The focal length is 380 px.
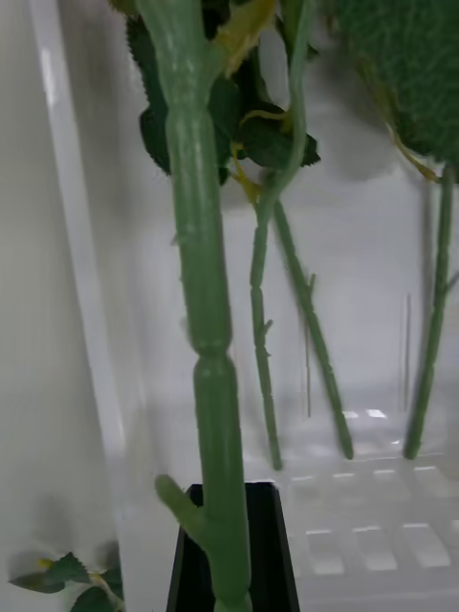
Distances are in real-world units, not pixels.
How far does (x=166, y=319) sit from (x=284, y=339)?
70 mm

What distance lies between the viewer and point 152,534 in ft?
0.676

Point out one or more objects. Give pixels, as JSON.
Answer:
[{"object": "thick green rose stem", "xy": [206, 287]}]

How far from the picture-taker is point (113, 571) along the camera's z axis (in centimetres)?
26.2

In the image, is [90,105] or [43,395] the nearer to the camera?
[90,105]

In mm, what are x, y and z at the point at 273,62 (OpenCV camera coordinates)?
(26, -127, 193)

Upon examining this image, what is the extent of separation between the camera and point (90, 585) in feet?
0.880

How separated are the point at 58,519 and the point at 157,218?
0.710 ft

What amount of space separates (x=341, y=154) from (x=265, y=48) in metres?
0.067

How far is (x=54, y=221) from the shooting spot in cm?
21.5

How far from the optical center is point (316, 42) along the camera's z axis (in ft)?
0.625

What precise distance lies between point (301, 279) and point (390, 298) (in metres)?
0.054

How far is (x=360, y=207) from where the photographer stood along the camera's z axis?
20.7 centimetres

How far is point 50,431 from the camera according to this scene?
0.797 ft

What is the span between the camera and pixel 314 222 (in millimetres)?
208

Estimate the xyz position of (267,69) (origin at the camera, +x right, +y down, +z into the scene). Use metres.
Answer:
(0.022, -0.124, 0.194)

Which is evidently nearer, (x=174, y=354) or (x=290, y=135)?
(x=290, y=135)
